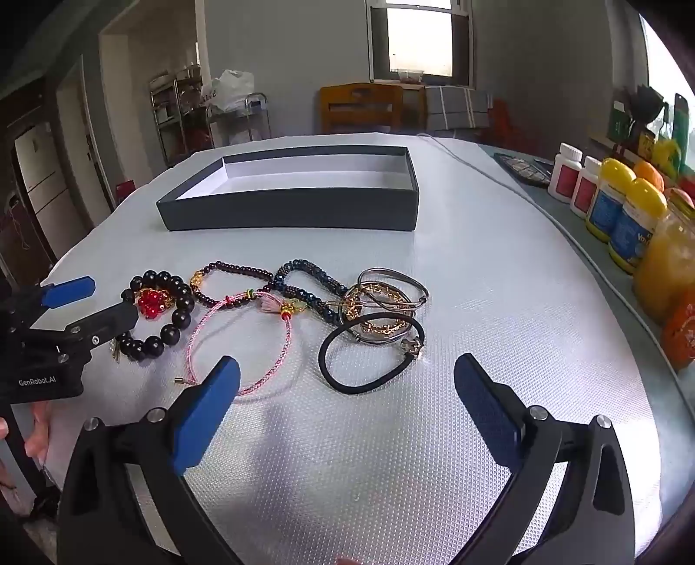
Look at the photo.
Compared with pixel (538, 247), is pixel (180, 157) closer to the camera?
nope

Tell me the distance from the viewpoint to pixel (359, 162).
about 35.5 centimetres

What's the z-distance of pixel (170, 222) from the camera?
about 26.9 centimetres

